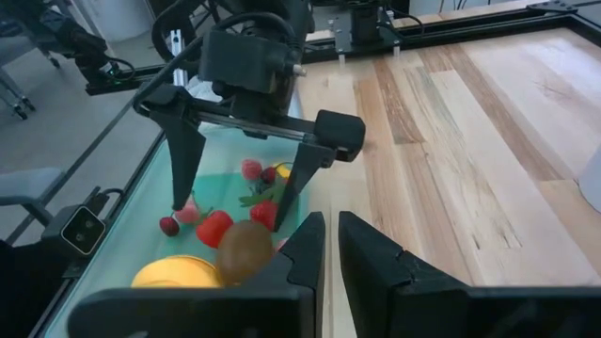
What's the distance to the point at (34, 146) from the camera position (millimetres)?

2341 millimetres or so.

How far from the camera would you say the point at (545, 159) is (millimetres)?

349 millimetres, roughly.

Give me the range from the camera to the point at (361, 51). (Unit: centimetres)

59.6 centimetres from the camera.

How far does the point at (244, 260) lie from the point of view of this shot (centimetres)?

27.1 centimetres, roughly.

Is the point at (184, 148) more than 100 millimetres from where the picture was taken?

yes

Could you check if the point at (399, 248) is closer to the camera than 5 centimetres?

no

